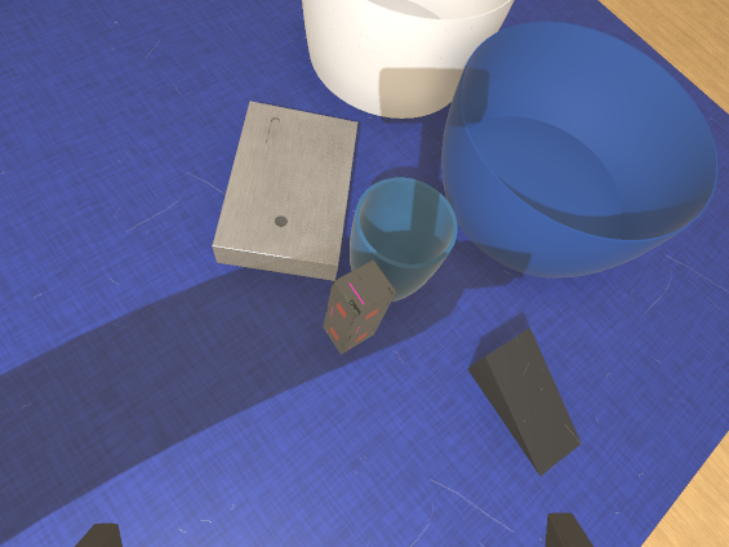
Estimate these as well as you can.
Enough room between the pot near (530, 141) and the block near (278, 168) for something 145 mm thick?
No.

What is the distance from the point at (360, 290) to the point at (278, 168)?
185 mm.

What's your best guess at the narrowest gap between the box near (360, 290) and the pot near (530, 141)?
129 mm.

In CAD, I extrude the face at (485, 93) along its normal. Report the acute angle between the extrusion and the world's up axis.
77°.

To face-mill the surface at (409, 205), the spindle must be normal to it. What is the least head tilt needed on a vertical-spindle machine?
88°.

